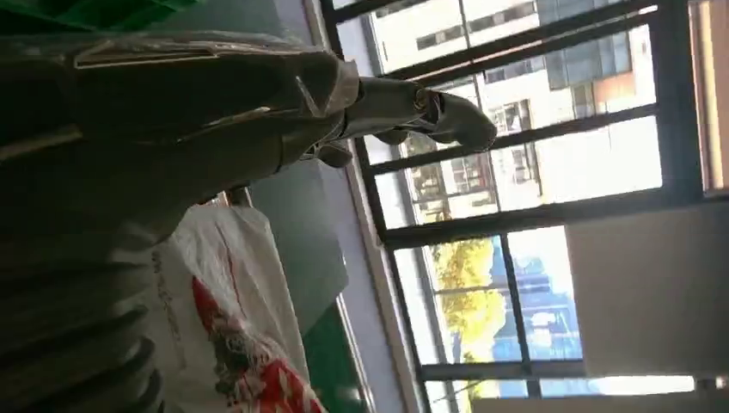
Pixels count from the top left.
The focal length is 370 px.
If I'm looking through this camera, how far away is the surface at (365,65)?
265.8 centimetres

